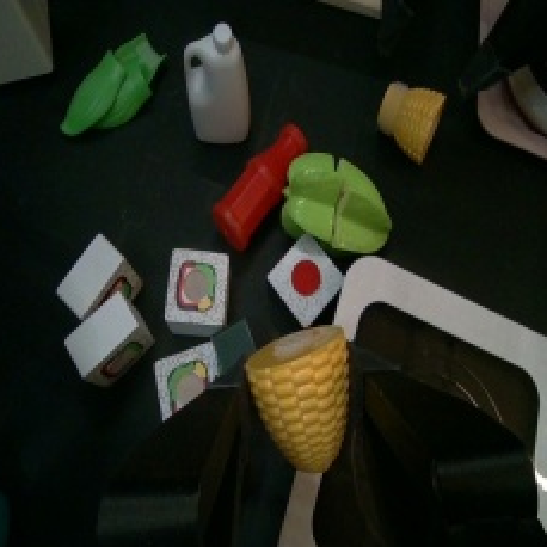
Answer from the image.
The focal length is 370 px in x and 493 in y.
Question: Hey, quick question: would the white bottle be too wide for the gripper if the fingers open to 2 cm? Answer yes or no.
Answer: Yes

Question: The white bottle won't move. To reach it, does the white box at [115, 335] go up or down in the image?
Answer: Up

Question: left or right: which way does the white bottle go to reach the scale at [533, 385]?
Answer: Right

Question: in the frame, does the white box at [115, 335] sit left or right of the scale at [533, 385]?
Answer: Left

